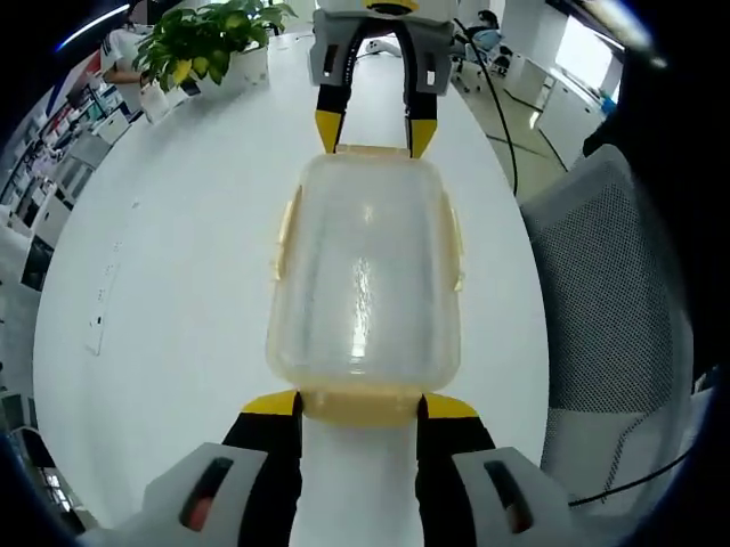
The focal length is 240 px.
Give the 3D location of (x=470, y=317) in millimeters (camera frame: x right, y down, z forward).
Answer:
(101, 33, 207)

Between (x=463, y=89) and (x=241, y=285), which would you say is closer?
(x=241, y=285)

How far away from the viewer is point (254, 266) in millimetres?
224

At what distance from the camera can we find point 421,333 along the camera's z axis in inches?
6.71

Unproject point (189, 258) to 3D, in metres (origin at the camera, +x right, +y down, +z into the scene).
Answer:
(-0.198, -0.027, 0.228)

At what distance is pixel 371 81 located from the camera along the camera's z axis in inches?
15.62

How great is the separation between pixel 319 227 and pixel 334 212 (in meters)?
0.019

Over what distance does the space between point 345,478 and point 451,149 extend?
0.413 m

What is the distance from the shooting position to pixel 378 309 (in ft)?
0.574

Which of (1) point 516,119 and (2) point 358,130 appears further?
(1) point 516,119

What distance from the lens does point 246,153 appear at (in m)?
0.293

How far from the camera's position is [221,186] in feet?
0.880

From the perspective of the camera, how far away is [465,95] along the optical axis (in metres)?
2.060

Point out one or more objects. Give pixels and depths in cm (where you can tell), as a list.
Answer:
- white table (171,286): 21.5 cm
- yellow end latch (362,405): 10.7 cm
- potted plant (211,33)
- clear container (365,274)

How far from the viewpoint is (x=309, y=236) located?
0.194 meters

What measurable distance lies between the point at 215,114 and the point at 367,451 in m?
0.640

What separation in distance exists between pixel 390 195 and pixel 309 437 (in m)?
0.222

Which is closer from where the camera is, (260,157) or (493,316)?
(493,316)
